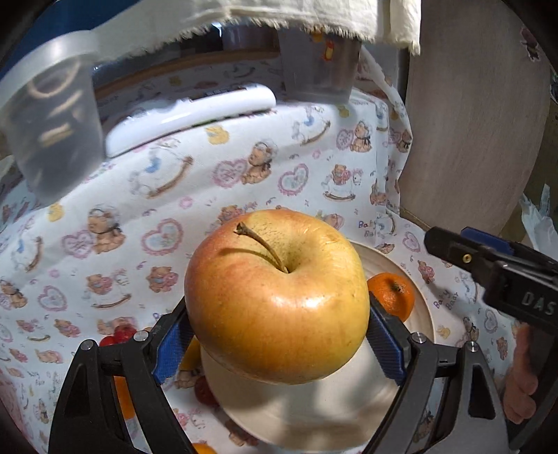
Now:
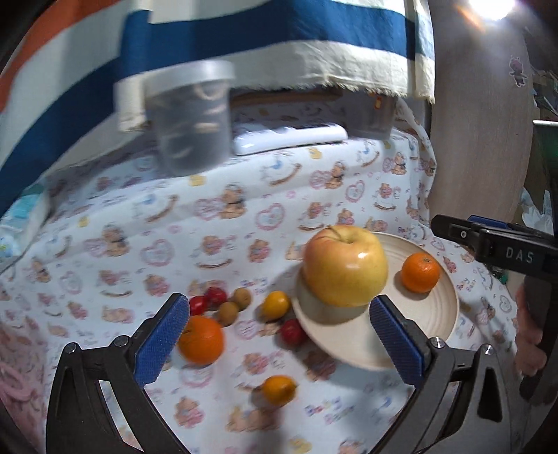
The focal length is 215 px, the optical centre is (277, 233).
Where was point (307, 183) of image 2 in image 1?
[209, 182]
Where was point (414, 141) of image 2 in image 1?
[383, 107]
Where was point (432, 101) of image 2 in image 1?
[416, 51]
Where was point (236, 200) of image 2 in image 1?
[108, 227]
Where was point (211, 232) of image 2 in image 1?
[92, 271]
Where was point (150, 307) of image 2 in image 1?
[71, 348]
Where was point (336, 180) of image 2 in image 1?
[260, 169]
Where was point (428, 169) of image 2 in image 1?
[401, 143]
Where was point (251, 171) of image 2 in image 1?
[116, 183]
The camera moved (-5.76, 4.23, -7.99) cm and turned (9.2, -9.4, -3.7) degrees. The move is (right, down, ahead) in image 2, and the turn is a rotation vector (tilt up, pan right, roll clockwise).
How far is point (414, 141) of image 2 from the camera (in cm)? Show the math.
Match in image 1: (383, 107)
Lens distortion: too large to triangulate
Estimated depth ≈ 29.4 cm
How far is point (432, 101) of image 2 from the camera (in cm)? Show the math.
Match in image 1: (416, 51)
Lens distortion: too large to triangulate
Estimated depth ≈ 17.5 cm
